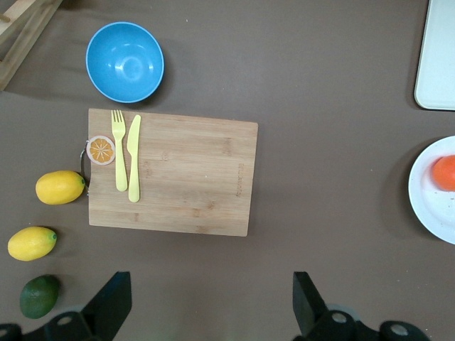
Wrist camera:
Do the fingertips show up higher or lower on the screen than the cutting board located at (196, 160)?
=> lower
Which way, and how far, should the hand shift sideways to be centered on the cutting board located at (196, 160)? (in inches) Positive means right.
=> -2.2
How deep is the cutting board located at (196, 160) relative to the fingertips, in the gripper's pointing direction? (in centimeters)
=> 39.2
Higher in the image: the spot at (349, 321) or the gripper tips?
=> the gripper tips
